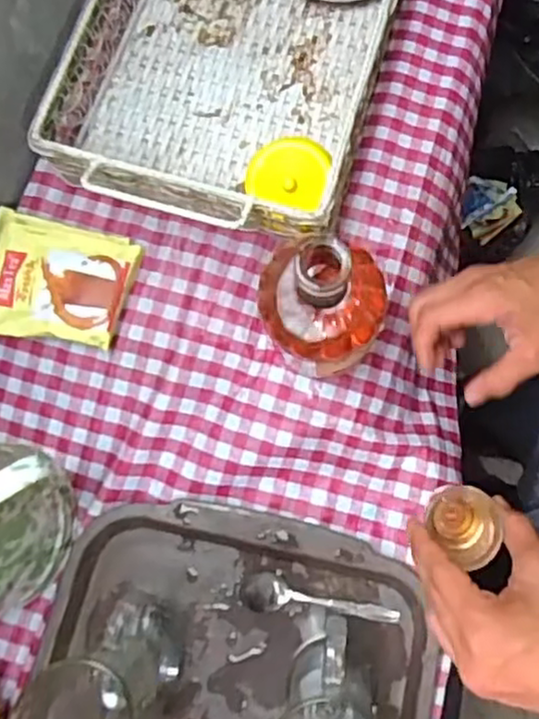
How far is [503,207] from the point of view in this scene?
3.630 feet

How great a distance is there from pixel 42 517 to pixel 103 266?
0.197m

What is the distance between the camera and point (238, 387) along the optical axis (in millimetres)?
594

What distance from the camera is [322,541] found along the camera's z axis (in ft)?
1.921

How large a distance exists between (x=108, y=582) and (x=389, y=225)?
0.377m

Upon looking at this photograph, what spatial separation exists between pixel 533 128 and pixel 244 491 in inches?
42.04

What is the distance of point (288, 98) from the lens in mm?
601

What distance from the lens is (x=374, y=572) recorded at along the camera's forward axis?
585mm

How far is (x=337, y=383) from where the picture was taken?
57.8 centimetres

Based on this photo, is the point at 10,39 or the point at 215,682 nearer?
the point at 10,39

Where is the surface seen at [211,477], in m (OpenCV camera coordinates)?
(-0.043, 0.090, 0.597)

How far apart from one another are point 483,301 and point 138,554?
36.2 cm

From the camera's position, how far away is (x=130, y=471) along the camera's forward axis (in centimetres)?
60.8

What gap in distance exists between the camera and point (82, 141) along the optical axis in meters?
0.611

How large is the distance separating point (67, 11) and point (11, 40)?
0.070m

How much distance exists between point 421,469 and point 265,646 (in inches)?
7.30

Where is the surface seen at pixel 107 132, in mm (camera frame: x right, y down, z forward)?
(-147, -213, 615)

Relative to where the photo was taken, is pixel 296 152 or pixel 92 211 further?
pixel 92 211

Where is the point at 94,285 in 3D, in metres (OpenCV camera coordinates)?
(-0.142, -0.068, 0.581)

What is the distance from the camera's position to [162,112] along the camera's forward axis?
611 millimetres
